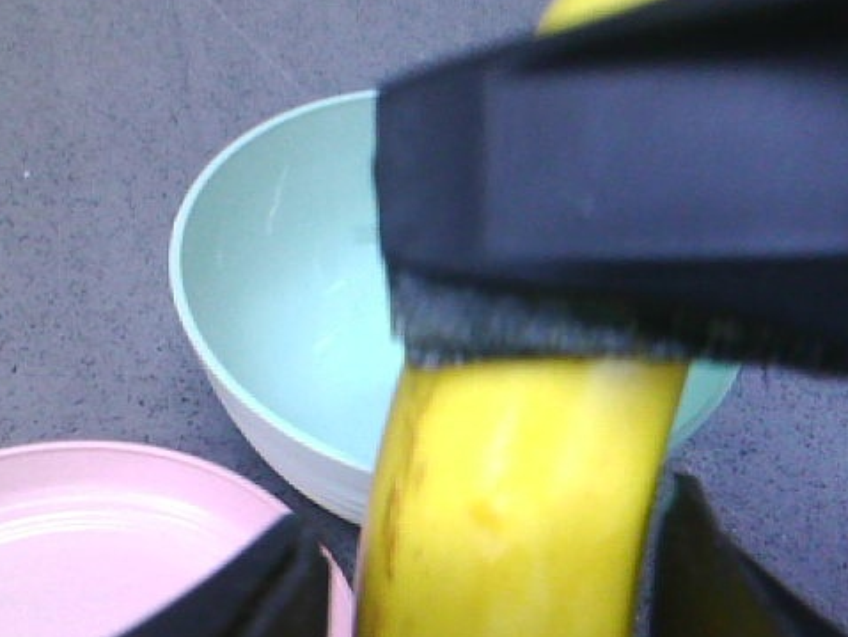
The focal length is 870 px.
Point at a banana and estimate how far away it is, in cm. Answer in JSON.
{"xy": [520, 465], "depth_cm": 10.2}
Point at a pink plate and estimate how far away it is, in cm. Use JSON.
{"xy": [71, 536], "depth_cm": 30.4}
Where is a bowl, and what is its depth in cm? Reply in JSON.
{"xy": [275, 270], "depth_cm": 35.1}
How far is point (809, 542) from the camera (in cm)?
36.2
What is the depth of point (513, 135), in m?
0.092
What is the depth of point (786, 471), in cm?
38.5
